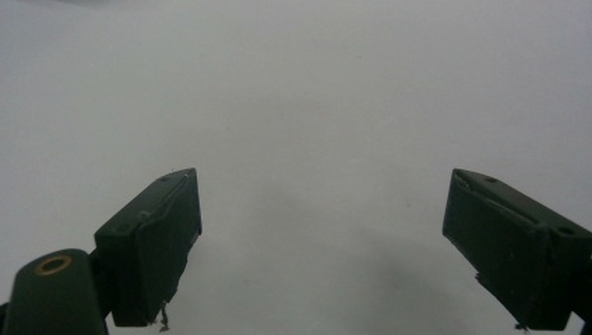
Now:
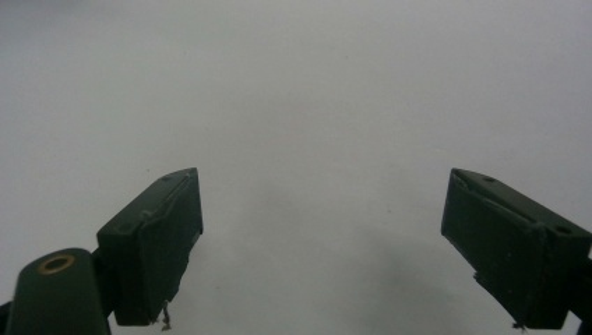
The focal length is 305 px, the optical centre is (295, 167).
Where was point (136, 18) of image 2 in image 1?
[152, 23]
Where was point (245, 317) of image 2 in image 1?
[272, 309]
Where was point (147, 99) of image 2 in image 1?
[167, 101]
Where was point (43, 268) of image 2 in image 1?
on the gripper
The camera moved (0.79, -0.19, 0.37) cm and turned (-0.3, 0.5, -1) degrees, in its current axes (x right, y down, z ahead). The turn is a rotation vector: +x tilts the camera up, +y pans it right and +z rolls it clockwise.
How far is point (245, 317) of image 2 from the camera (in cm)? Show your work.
Same point in image 1: (272, 309)
Lens distortion: small
With the camera's turn undone = (272, 309) rotated by (0.3, -0.5, 1) degrees = (267, 307)
Shift in x = 267 - 245 = 22 px
Pixels from centre = 267 - 295 = -28 px
Depth = (focal length * move right - pixels from centre * move ahead) / shift = (305 * 0.79 - (-28) * 0.37) / 22 = (240.95 - (-10.36)) / 22 = 251.31 / 22 = 11.4 cm
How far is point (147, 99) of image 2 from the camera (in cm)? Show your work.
Same point in image 1: (167, 101)
Lens distortion: small
With the camera's turn undone = (167, 101) rotated by (0.3, -0.5, 1) degrees = (165, 97)
Shift in x = 165 - 147 = 18 px
Pixels from centre = 165 - 295 = -130 px
Depth = (focal length * move right - pixels from centre * move ahead) / shift = (305 * 0.79 - (-130) * 0.37) / 18 = (240.95 - (-48.1)) / 18 = 289.05 / 18 = 16.1 cm
